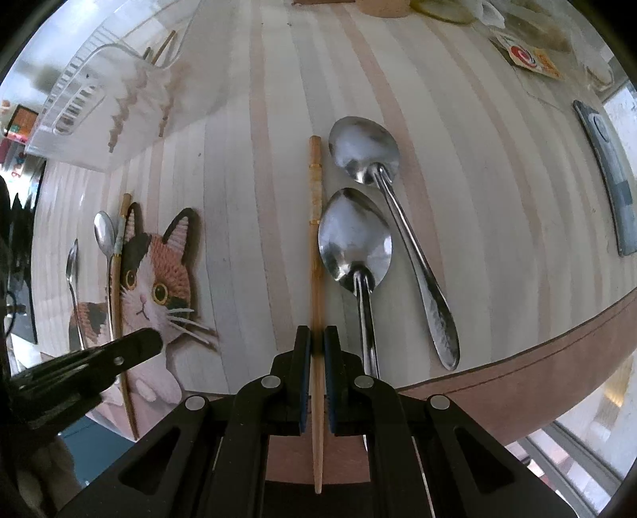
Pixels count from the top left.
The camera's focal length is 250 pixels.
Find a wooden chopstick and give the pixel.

column 316, row 255

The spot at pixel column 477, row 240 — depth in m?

0.114

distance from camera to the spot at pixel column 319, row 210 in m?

0.127

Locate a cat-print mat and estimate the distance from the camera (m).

column 159, row 279, 0.147m

